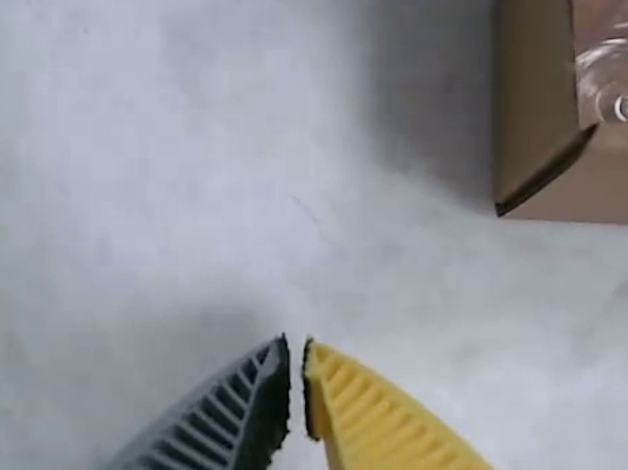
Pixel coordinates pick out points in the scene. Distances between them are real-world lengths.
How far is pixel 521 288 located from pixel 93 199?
11.5 cm

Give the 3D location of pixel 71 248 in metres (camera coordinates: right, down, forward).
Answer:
(-0.063, 0.004, 0.162)

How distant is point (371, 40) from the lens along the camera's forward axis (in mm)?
175

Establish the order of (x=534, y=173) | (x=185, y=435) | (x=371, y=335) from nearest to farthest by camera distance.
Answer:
(x=185, y=435)
(x=534, y=173)
(x=371, y=335)

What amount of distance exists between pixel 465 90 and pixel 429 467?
11.3 centimetres

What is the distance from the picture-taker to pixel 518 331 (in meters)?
0.158

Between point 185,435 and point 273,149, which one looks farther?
point 273,149

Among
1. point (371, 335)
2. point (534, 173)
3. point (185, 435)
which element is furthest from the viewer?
point (371, 335)

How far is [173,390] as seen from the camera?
153mm

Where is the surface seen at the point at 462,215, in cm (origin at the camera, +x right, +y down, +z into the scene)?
(4.0, -0.5, 16.4)

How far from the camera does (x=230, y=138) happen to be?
0.171m

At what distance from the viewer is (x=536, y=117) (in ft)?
0.412

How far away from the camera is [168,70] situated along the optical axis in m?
0.174

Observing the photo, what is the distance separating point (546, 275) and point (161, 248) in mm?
102

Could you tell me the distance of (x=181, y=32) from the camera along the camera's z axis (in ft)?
0.577

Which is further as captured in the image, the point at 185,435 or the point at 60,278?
the point at 60,278

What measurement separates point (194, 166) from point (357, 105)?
0.048 meters

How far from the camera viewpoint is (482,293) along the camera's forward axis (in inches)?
6.29

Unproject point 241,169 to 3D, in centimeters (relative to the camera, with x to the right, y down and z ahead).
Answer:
(-2.0, -1.8, 16.9)

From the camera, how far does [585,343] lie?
15.7 cm

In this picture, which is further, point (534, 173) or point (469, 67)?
point (469, 67)

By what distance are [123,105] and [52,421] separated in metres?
0.084

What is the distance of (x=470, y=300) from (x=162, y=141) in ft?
0.307
